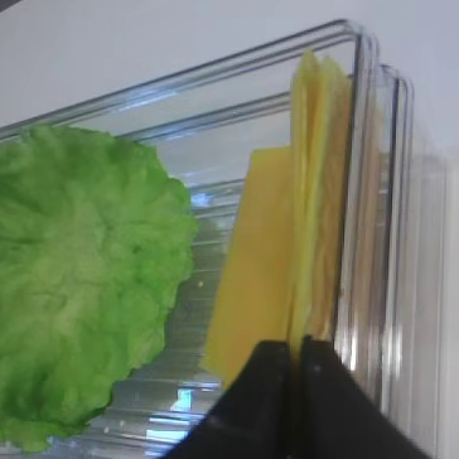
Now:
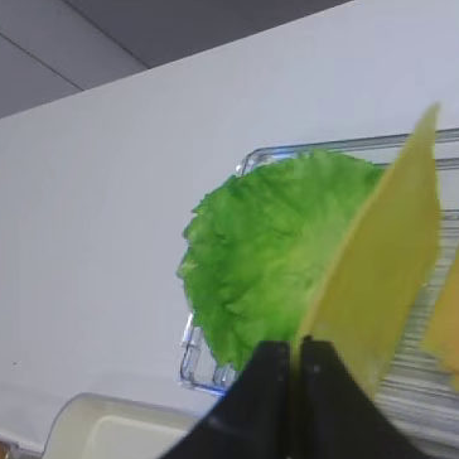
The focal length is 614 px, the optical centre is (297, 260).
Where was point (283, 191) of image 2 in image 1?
[10, 186]
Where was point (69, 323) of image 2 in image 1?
out of view
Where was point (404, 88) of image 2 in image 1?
[185, 40]
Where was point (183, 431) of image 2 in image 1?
out of view
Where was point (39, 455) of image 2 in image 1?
out of view
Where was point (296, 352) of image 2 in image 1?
on the gripper
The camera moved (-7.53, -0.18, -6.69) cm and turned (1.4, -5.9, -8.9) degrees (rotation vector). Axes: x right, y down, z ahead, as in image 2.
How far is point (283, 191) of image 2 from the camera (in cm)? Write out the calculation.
Match in image 1: (10, 186)
Lens distortion: small
With the camera's turn undone = (10, 186) rotated by (-1.4, 5.9, 8.9) degrees = (97, 167)
Disparity in x = 97 - 283 = -186 px
Pixels from centre = 97 - 297 = -200 px
Depth = (focal length × move right - pixels from centre × move ahead) / disparity = (614 × (-7.53) - (-200) × (-6.69)) / (-186) = (-4623.42 - 1338) / (-186) = -5961.42 / (-186) = 32.1 cm
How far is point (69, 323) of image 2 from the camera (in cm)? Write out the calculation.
Match in image 1: out of view, so can't triangulate
Depth ≈ 51.5 cm
